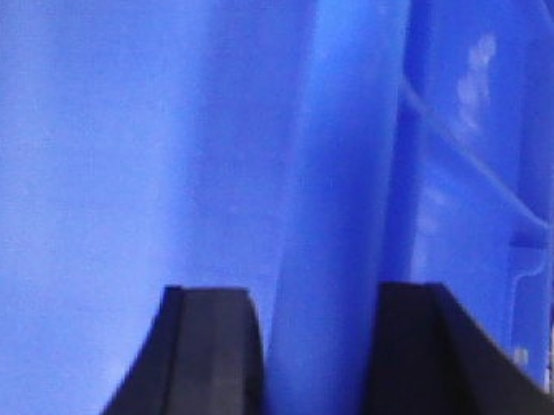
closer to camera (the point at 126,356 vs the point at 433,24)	The point at 433,24.
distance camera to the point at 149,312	29.8 cm.
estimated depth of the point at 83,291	30.5 cm.
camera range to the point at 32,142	33.4 cm.
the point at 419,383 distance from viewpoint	9.4 cm.
